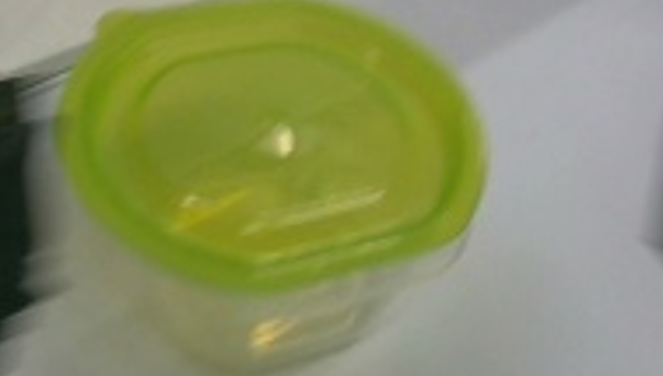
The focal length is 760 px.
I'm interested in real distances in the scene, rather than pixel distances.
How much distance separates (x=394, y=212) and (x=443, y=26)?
0.581ft

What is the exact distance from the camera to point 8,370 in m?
0.20

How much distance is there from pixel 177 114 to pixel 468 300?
0.10m

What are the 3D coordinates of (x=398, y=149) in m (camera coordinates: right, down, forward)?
(0.016, -0.010, 0.193)

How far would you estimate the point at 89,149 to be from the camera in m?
0.18

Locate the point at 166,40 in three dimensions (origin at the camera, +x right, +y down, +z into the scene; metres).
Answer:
(-0.046, -0.041, 0.205)

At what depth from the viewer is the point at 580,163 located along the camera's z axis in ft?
0.93

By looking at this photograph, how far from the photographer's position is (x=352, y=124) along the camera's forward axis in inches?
7.78

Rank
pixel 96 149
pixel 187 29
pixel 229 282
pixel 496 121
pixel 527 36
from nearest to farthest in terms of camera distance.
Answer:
pixel 229 282 < pixel 96 149 < pixel 187 29 < pixel 496 121 < pixel 527 36

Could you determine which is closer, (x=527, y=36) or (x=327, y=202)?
(x=327, y=202)

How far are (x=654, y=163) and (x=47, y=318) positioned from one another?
0.22 m

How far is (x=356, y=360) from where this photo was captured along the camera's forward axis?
0.716ft

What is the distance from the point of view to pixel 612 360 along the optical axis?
9.01 inches

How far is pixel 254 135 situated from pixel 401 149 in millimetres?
37

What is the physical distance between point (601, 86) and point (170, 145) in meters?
0.20

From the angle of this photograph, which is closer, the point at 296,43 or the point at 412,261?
the point at 412,261

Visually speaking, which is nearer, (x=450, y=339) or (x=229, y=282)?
(x=229, y=282)

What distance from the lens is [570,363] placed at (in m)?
0.23

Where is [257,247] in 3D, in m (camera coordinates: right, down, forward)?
(-0.016, 0.012, 0.166)

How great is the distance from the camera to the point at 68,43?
27.6cm

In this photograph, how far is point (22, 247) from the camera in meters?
0.08

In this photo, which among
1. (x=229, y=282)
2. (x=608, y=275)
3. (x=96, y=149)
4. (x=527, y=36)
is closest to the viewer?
(x=229, y=282)

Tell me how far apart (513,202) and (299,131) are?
104 millimetres
